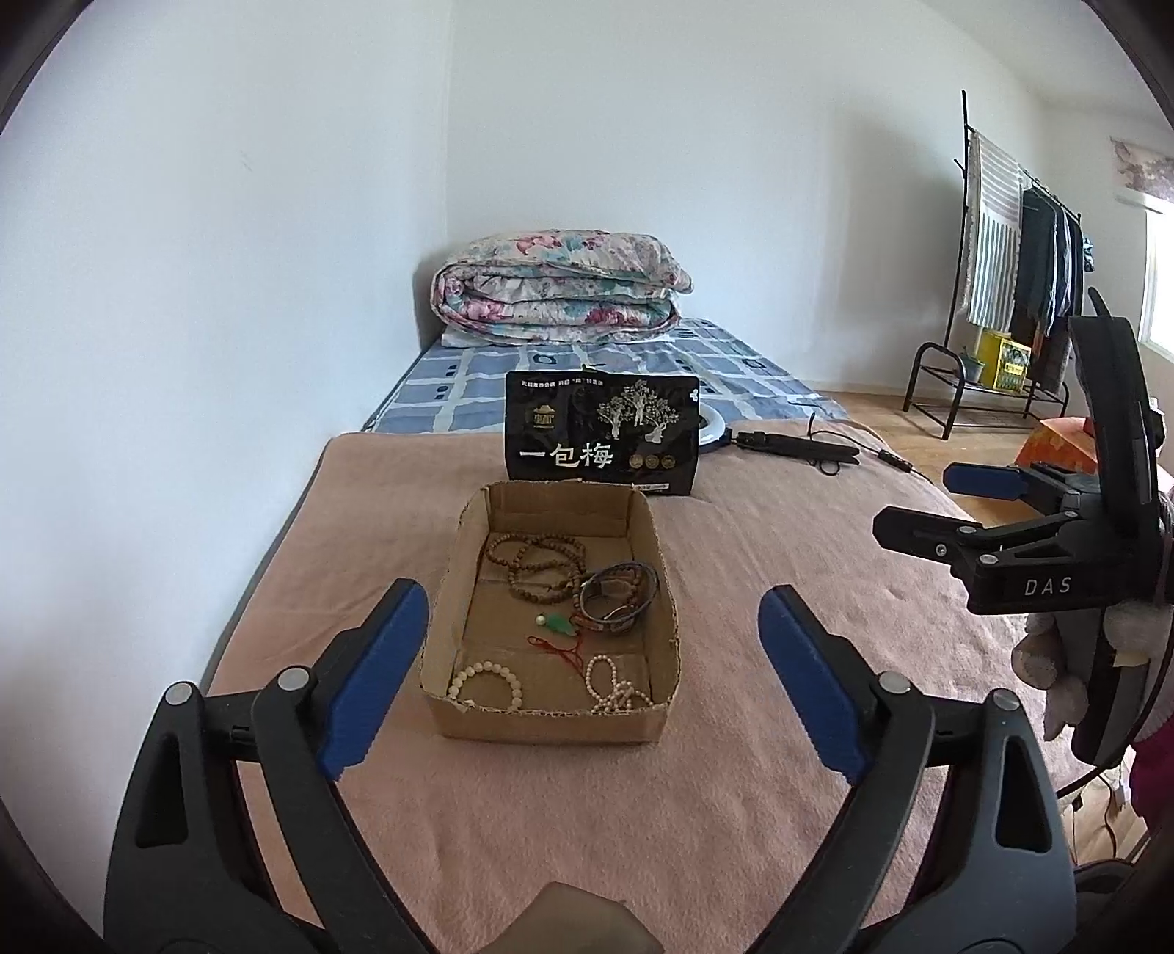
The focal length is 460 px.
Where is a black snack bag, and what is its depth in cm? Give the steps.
Pixel: (602, 445)
Endpoints: (504, 426), (698, 435)
Size in pixels = √((698 − 504)² + (435 − 426)²) = 194 px
Actual size ≈ 23.7 cm
Depth = focal length × actual size / size in pixels = 460 × 23.7 / 194 = 56.2 cm
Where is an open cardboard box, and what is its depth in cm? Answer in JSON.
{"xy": [551, 716], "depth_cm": 24.3}
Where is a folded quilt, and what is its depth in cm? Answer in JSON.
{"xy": [558, 287], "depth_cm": 120.5}
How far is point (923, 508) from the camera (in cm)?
54.4
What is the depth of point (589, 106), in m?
1.312
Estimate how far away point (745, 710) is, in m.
0.301
